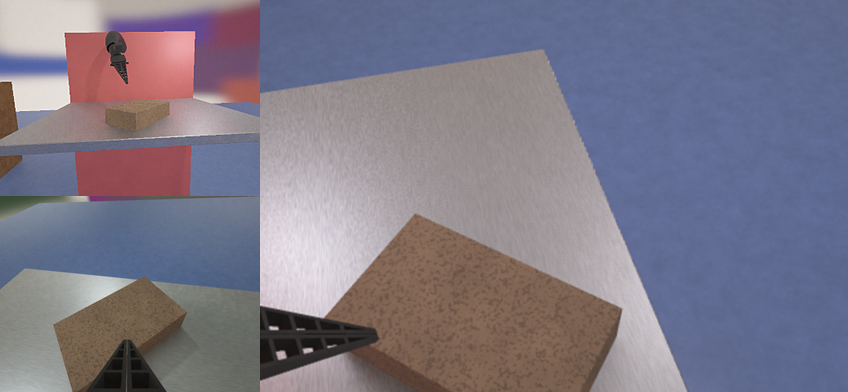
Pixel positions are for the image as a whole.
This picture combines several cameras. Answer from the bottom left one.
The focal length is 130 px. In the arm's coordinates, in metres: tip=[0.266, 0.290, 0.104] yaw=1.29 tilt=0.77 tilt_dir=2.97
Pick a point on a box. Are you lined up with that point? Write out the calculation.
Box: at (113, 325)
Spot straight below the gripper: (134, 369)
Offset right in the image: about -0.036 m
Offset up in the image: about 0.066 m
Image right, in the arm's axes = (cos(yaw), sin(yaw)) = (cos(1.29), sin(1.29)) = (0.277, 0.961)
Image up, in the arm's axes = (-sin(yaw), cos(yaw)) = (-0.961, 0.277)
Move = offset right * image right + offset up * image up = -0.036 * (0.277, 0.961) + 0.066 * (-0.961, 0.277) = (-0.073, -0.016) m
New position = tip + move = (0.266, 0.290) + (-0.073, -0.016) = (0.193, 0.274) m
Distance to move = sqrt((-0.073)^2 + (-0.016)^2) = 0.075 m
Lined up (within 0.02 m)? 0.075 >= 0.02, so no
